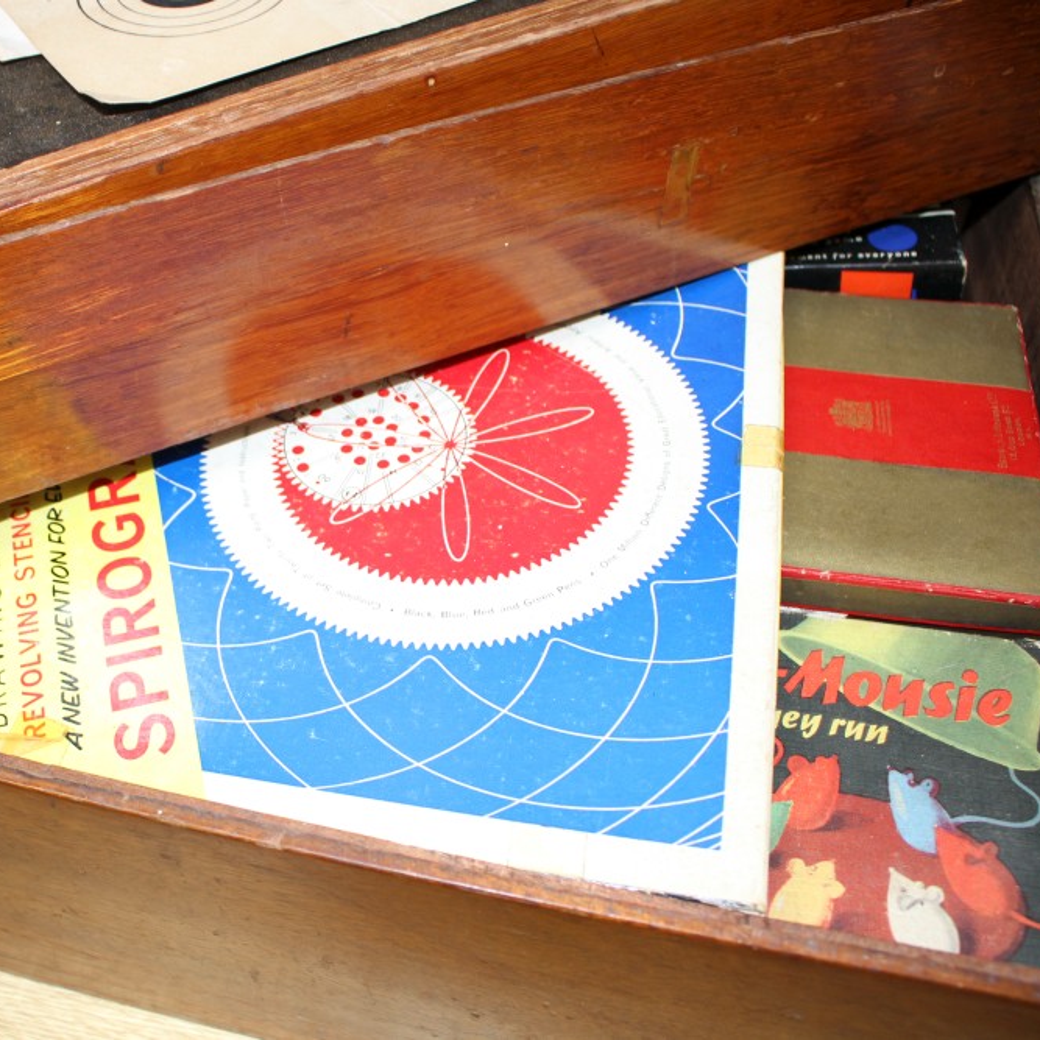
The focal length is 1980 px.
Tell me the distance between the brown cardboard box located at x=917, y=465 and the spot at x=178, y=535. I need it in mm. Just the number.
276
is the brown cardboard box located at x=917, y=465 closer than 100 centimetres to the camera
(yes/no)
yes
